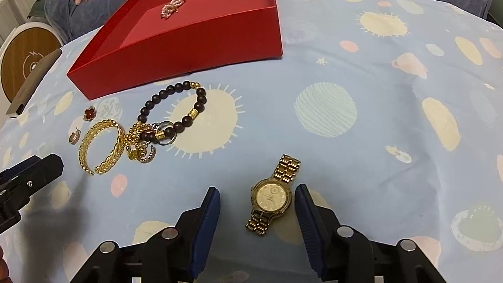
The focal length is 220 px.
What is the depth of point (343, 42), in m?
0.193
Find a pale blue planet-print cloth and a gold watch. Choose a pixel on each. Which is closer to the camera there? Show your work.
Pale blue planet-print cloth: pixel (405, 104), depth ≈ 14.2 cm
Gold watch: pixel (272, 196), depth ≈ 11.7 cm
Depths: 11.7 < 14.2
Answer: gold watch
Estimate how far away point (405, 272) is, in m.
0.047
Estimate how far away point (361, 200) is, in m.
0.115
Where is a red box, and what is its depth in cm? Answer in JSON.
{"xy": [138, 48], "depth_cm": 16.5}
